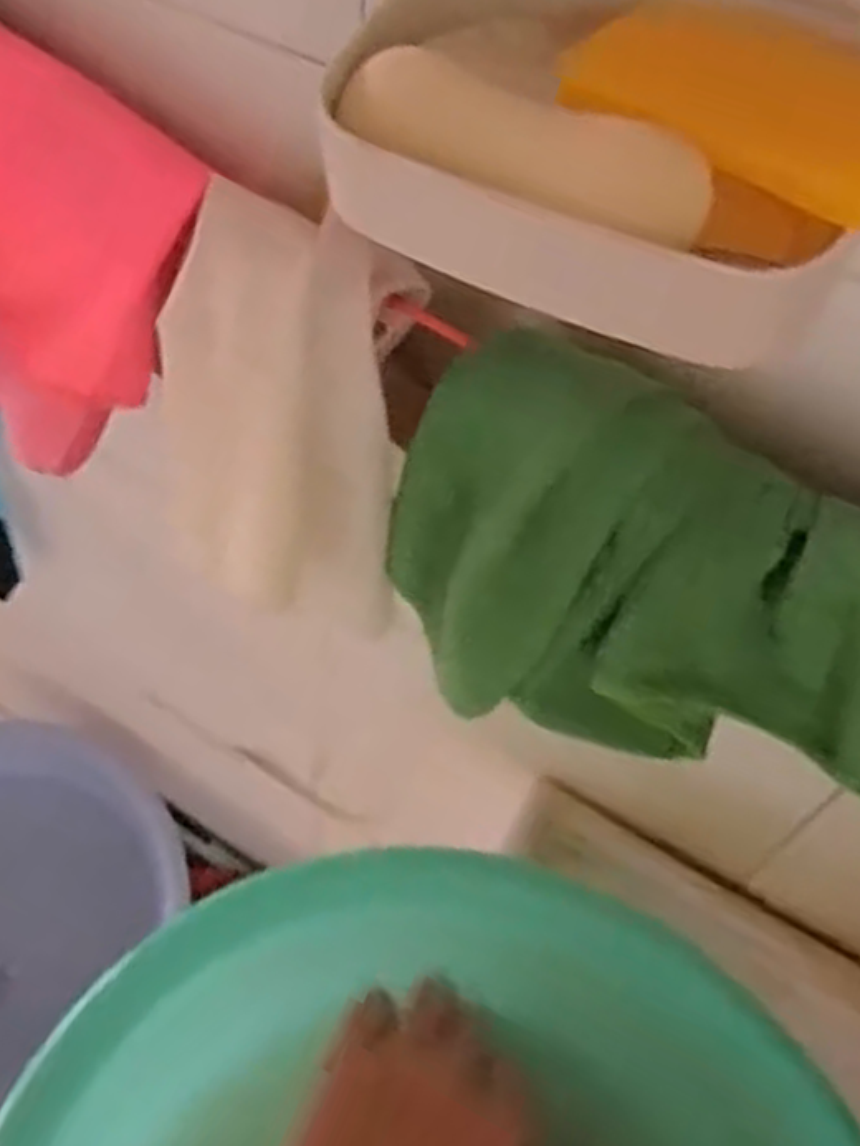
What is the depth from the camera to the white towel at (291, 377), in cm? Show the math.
Opposite edges: (297, 213), (256, 608)
Physical size across the line of sight ≈ 14.0 cm
Apparent size = sqrt((297 - 256)^2 + (608 - 213)^2) = 397 px
Focal length ≈ 1200 px
Distance from the camera = focal length * physical size / apparent size = 1200 * 14.0 / 397 = 42.3 cm
